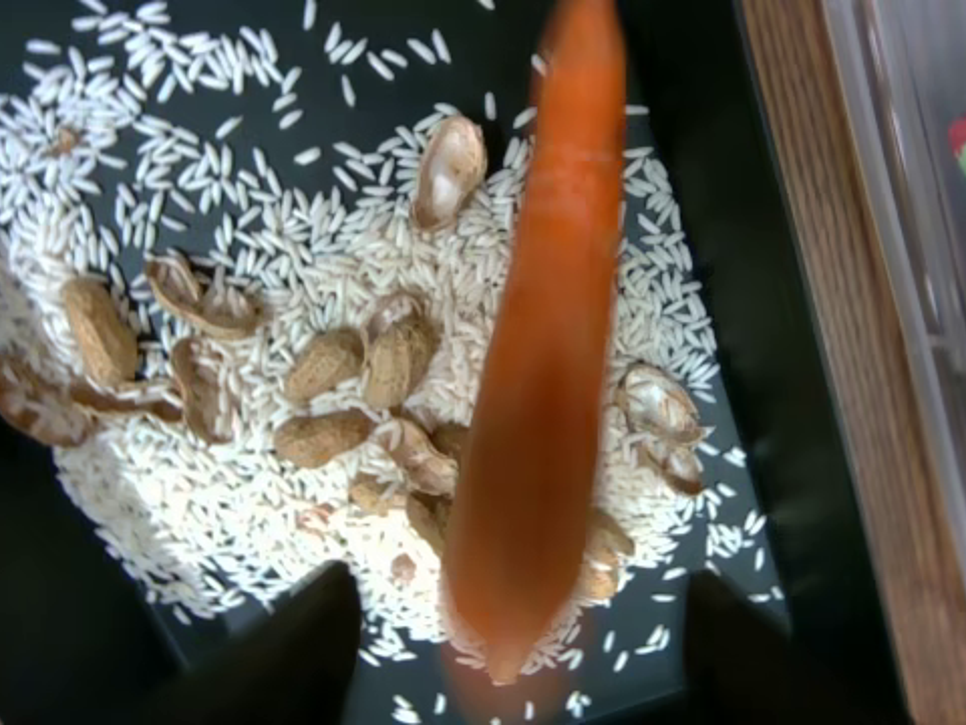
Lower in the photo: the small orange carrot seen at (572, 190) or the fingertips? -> The fingertips
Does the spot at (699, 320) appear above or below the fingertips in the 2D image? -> Above
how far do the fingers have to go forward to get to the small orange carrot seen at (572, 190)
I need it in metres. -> Roughly 0.075 metres
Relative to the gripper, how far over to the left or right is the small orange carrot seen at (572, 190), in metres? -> 0.012 metres right
